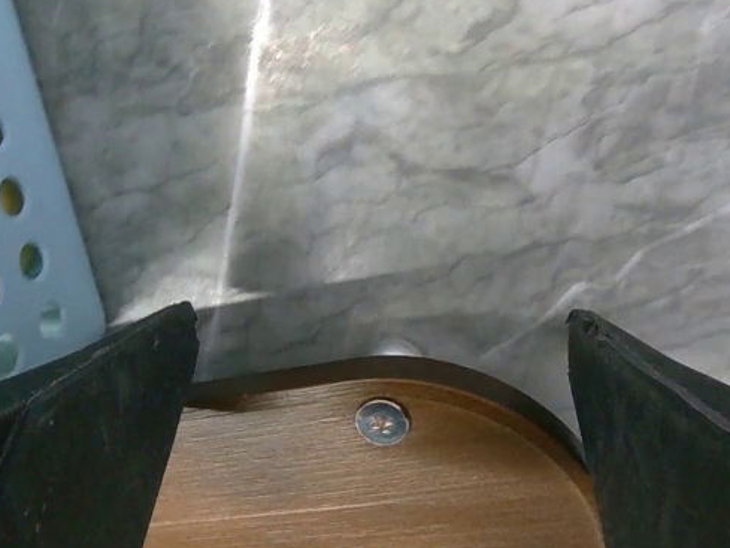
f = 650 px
Report the depth value at the point at x=5, y=202. Report lengths in cm.
14.3 centimeters

Between the point at x=694, y=538 and the point at x=253, y=84, which is further from where the shot was taken?
the point at x=253, y=84

From where this photo was taken, how far away is the point at x=430, y=538 in cm?
16.3 centimeters

In terms of distance from the camera, does the point at x=697, y=511 exceed the point at x=121, y=196? Answer yes or no.
no

Estimate the distance between the camera and the point at x=472, y=138. Report lengths in cm.
13.9 centimeters

Roughly how far is the point at x=697, y=511 from the point at x=472, y=138 in the actual scene in cm?
8.5 centimeters

Measure the straight-line distance from the point at x=5, y=202 to the point at x=430, y=538. Report lengths in cm.
12.6 centimeters

